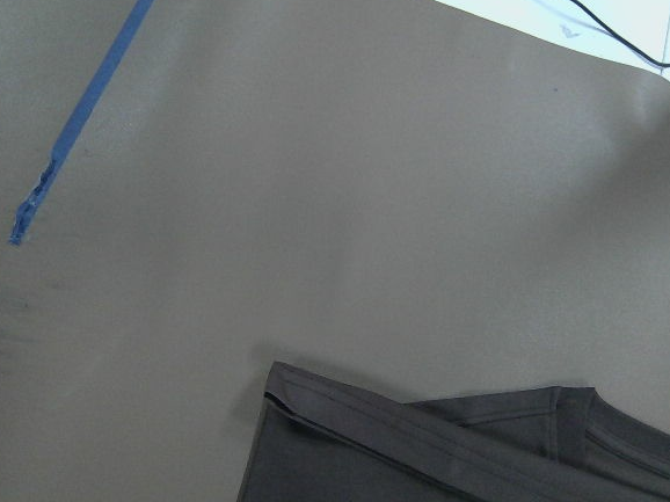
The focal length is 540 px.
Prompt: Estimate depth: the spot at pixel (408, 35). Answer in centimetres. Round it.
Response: The camera is 37cm from the spot at pixel (408, 35).

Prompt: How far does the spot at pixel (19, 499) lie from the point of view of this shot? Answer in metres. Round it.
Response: Maybe 0.26m.

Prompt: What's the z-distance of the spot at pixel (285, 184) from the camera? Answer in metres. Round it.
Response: I'd say 0.33m.

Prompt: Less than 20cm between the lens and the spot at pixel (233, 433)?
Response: no

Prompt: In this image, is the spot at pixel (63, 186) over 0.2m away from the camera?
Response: yes

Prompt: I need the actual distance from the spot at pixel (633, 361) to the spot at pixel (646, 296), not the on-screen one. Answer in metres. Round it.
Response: Approximately 0.04m.

